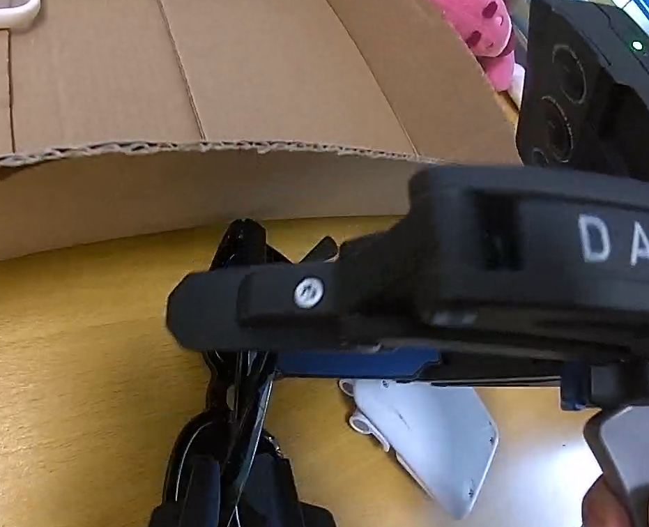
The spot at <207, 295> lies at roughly 3.9 inches from the camera.
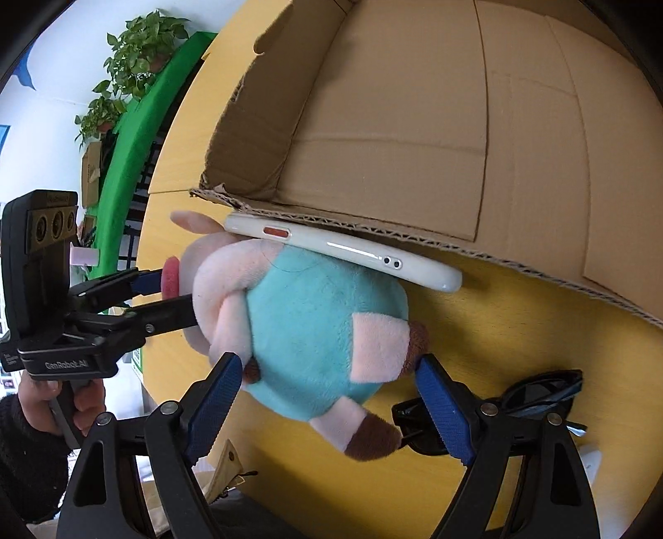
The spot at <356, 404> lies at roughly 4.4 inches from the camera.
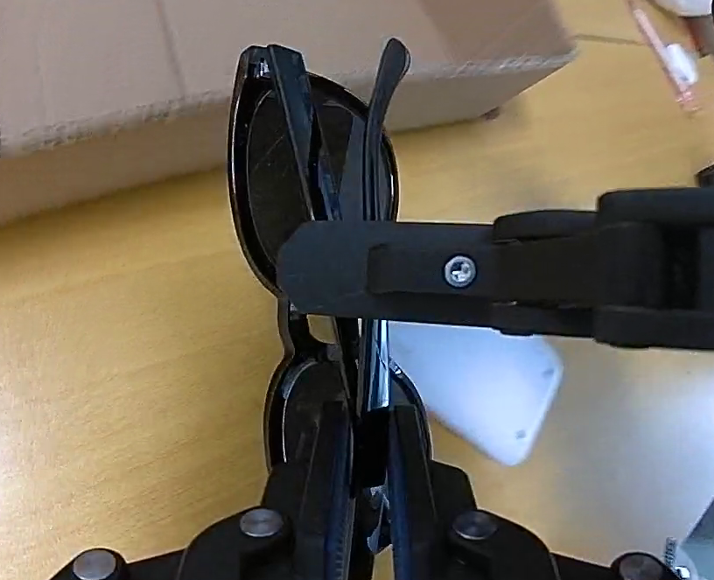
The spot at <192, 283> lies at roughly 8.6 inches from the camera.
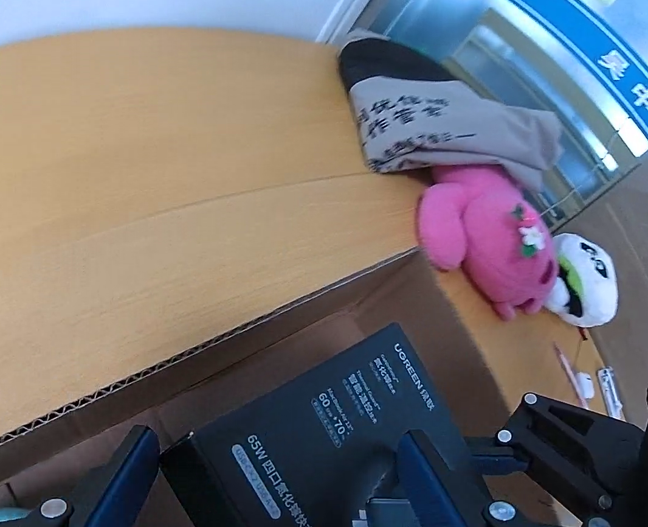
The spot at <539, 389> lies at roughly 16.5 inches from the camera.
